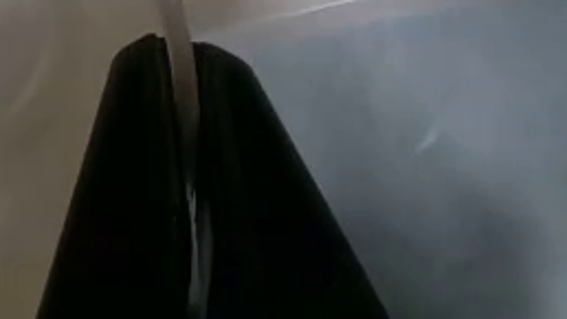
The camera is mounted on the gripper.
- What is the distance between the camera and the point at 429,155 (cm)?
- 61.3 cm, roughly.
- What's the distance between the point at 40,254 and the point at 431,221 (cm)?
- Approximately 49.7 cm.
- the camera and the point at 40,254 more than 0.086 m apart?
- Yes
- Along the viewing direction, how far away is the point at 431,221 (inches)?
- 24.6 in.
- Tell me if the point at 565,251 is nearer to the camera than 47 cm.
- No
